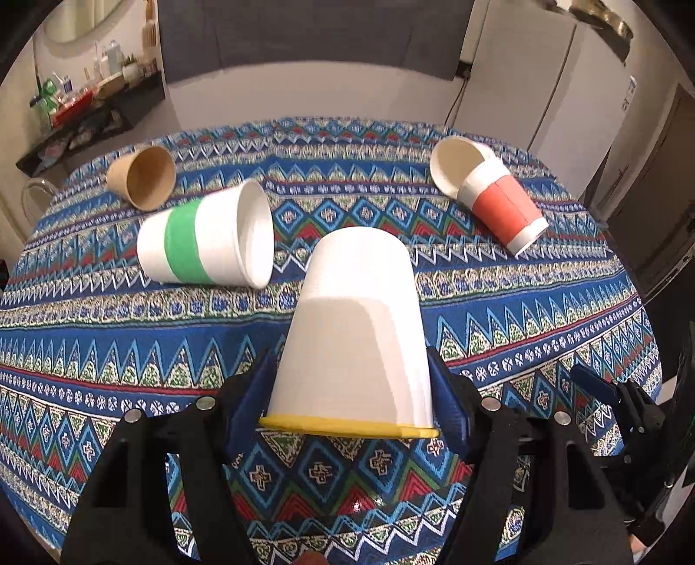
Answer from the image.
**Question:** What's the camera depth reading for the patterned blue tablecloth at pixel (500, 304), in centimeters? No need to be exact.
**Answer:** 21cm

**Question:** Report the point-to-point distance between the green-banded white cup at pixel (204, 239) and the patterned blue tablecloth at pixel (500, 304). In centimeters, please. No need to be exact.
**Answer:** 24cm

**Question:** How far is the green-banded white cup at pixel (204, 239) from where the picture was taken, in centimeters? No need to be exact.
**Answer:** 14cm

